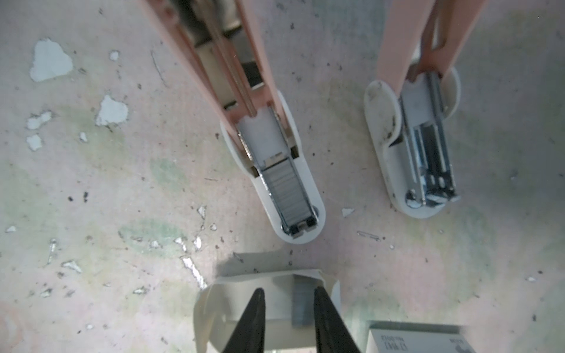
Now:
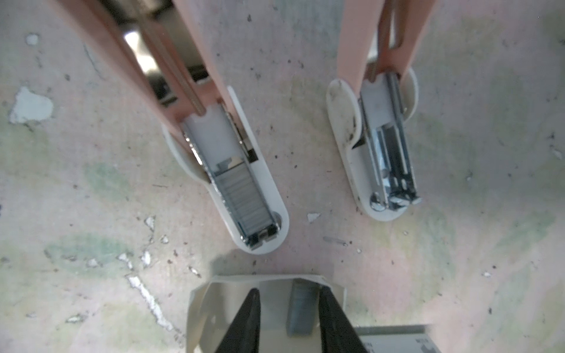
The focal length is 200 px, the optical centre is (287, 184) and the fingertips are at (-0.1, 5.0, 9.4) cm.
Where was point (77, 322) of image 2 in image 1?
[141, 294]
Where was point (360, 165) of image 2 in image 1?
[396, 163]
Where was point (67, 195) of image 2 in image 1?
[136, 186]
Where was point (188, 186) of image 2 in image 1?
[235, 180]
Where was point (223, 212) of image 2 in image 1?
[266, 204]
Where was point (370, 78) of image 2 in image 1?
[410, 79]
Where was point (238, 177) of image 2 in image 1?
[282, 172]
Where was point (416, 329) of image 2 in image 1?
[450, 329]
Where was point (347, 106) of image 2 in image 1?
[387, 106]
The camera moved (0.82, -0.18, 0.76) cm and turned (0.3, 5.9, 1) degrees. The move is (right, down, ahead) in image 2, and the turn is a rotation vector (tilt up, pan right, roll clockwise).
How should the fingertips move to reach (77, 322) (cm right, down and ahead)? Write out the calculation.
Same point in image 1: (141, 294)
Lens distortion: small
Corrected for the turn = (141, 294) rotated by (-0.3, -5.9, -1) degrees = (108, 308)
Shift in x = 108 − 77 = 31 px
Pixels from centre = 108 − 287 = -179 px
Depth = (focal length × move right − pixels from centre × move ahead) / shift = (200 × 0.82 − (-179) × 0.76) / 31 = (164 − (-136.04)) / 31 = 300.04 / 31 = 9.7 cm
Right of the camera ≈ -10.3 cm
Down from the camera ≈ 6.3 cm
Offset = (right, down, depth) − fingertips = (-10.3, 6.3, 9.7) − (-0.1, 5.0, 9.4) = (-10.2, 1.3, 0.3) cm
Between the fingers? no
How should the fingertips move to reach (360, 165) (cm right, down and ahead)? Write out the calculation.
Same point in image 1: (396, 163)
Lens distortion: small, but non-square pixels can throw off triangulation
Estimated depth ≈ 9.3 cm
Right of the camera = (x − centre x) × depth / focal length = (360 − 287) × 9.3 / 200 = 3.4 cm
Down from the camera = (y − centre y) × depth / focal length = (165 − 184) × 9.3 / 200 = -0.9 cm
Offset = (right, down, depth) − fingertips = (3.4, -0.9, 9.3) − (-0.1, 5.0, 9.4) = (3.5, -5.9, -0.1) cm
Between the fingers? no
